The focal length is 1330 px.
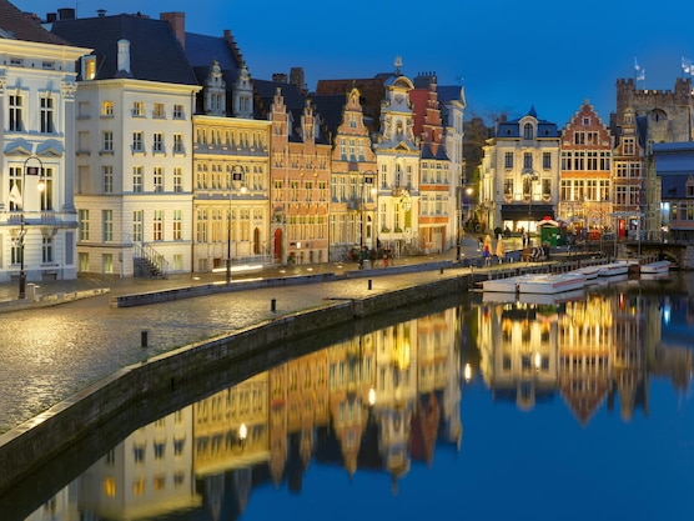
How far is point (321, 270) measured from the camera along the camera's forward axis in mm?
63595

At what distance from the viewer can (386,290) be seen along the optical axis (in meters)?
54.7

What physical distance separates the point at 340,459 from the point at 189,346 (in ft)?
23.6

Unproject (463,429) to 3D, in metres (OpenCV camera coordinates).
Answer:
(2.91, 4.21, 33.18)

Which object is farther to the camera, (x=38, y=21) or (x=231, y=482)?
(x=38, y=21)

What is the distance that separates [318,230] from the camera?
6956 cm

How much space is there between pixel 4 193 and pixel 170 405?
2040 cm

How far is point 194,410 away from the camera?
1288 inches

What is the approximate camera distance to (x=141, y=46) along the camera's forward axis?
2281 inches

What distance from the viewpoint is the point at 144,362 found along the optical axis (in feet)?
106

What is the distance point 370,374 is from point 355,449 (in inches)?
401

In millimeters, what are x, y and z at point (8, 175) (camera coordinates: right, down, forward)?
(-12799, -3206, 50231)

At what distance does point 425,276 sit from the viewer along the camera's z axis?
63.4m

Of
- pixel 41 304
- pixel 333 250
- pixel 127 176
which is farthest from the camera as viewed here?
pixel 333 250

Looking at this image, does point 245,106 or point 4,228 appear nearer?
point 4,228

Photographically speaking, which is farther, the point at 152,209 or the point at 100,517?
the point at 152,209

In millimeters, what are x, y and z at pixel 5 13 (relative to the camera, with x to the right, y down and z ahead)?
(-13054, -9450, 50856)

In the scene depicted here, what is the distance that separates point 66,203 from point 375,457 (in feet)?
86.2

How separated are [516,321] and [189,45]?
21.4 metres

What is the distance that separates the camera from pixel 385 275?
62.7 meters

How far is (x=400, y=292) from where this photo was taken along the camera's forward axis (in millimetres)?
55060

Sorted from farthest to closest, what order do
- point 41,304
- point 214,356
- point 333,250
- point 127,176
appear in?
1. point 333,250
2. point 127,176
3. point 41,304
4. point 214,356

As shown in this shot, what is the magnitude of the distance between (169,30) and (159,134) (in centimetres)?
516
